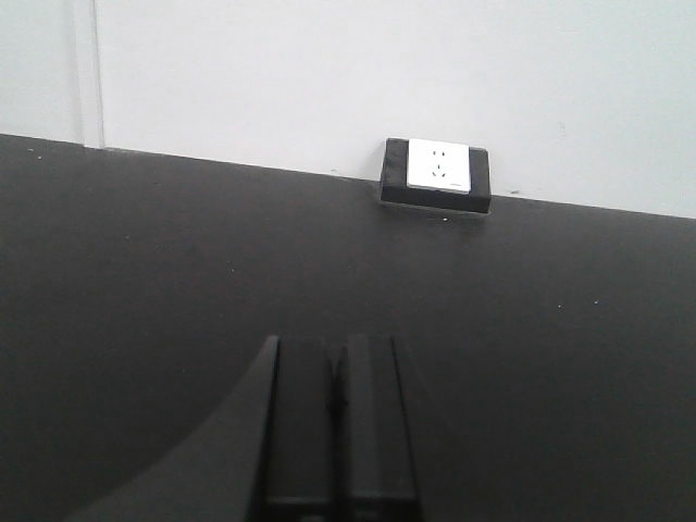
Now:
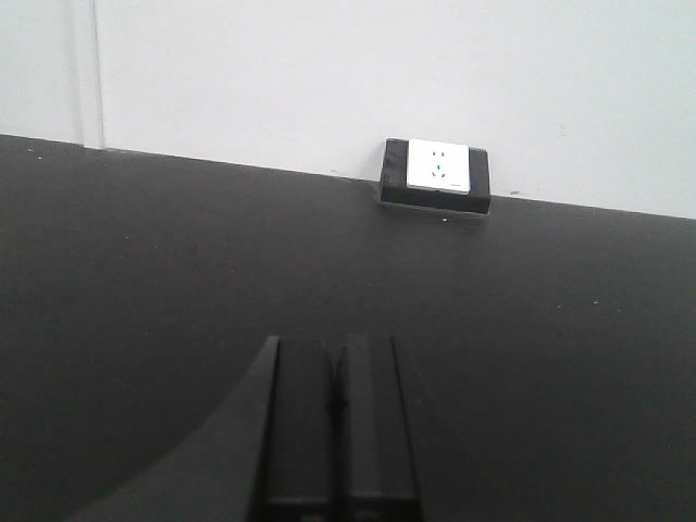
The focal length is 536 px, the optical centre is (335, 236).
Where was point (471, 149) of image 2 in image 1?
[471, 149]
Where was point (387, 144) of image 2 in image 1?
[387, 143]
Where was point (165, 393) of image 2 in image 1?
[165, 393]
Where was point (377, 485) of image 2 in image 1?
on the gripper
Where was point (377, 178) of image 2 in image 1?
[378, 178]
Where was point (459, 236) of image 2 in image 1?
[459, 236]
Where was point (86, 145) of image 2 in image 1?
[86, 144]
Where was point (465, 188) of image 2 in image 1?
[466, 188]
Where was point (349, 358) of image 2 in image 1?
on the gripper
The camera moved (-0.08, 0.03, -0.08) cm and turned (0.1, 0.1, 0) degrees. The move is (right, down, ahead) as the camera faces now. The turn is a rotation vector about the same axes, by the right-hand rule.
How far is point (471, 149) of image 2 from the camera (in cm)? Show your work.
In image 1: (471, 149)
Lens distortion: small
Corrected for the turn = (471, 149) rotated by (-0.1, -0.1, 0) degrees = (470, 150)
Parallax in x = 470 - 471 = -1 px, too small to triangulate
Depth by eye ≈ 77.6 cm
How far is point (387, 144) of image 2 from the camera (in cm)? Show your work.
In image 1: (387, 143)
Lens distortion: small
Corrected for the turn = (387, 143) rotated by (-0.1, -0.1, 0) degrees = (386, 144)
Parallax in x = 386 - 387 = -1 px, too small to triangulate
Depth by eye ≈ 77.8 cm
